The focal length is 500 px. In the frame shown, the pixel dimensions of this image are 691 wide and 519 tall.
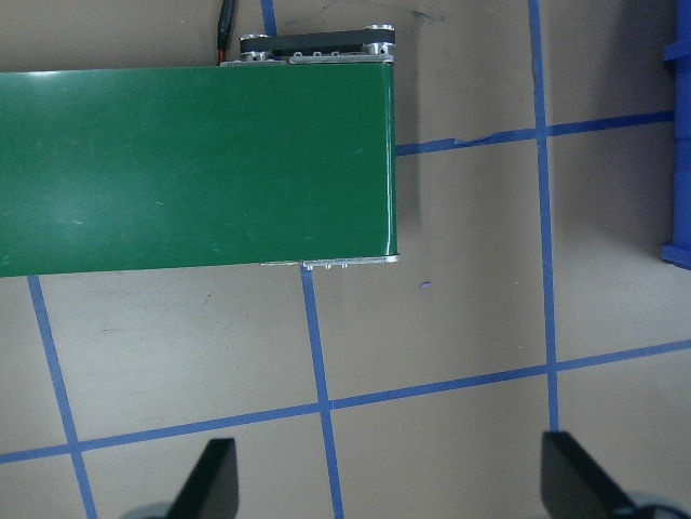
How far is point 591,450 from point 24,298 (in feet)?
1.96

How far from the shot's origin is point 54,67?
0.42 metres

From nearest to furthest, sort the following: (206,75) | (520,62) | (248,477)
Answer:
(206,75) < (520,62) < (248,477)

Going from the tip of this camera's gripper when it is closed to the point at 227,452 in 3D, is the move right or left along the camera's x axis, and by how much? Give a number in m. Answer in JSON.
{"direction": "left", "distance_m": 0.045}

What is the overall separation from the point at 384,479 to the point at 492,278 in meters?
0.24

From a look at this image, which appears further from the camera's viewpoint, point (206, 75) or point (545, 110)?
point (545, 110)

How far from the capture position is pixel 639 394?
540mm

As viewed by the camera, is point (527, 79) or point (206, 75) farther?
point (527, 79)

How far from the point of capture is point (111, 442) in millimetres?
488

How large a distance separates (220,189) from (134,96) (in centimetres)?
9.1

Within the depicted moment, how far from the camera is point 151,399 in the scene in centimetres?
48.4

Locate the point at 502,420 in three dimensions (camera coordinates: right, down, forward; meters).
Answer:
(0.159, 0.173, 0.528)

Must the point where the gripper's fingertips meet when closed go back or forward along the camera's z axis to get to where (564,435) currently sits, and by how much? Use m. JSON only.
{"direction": "back", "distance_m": 0.020}

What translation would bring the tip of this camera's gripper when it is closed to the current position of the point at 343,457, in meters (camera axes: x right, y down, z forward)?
(-0.019, 0.149, 0.358)

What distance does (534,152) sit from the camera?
47.9 cm

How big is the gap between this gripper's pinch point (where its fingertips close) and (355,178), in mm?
267

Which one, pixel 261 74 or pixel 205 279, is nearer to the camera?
pixel 261 74

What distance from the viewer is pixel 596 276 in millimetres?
509

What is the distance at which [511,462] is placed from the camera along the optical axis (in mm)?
539

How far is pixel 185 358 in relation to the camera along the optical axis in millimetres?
480

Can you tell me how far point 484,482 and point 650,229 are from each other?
1.042ft

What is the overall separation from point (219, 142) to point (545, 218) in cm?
31.7

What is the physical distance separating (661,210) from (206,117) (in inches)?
17.51

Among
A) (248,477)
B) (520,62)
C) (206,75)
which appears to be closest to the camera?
(206,75)

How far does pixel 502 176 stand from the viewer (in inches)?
18.90

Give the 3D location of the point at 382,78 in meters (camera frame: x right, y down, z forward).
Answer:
(0.024, -0.137, 0.385)

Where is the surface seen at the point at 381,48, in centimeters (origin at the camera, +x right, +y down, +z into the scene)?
(2.3, -15.9, 38.2)
